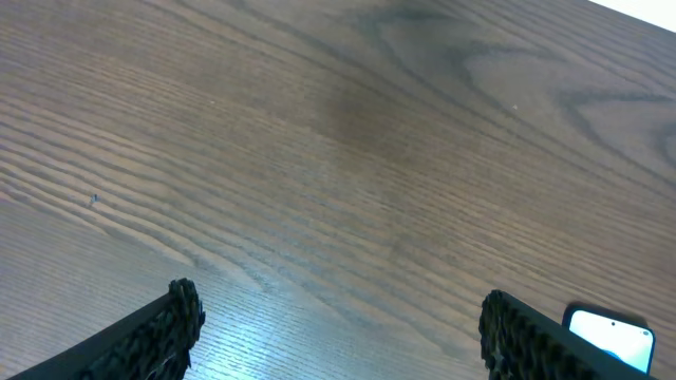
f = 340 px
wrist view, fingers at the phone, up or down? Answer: down
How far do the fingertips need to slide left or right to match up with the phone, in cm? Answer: right: 23
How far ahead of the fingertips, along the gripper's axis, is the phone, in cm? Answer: 13
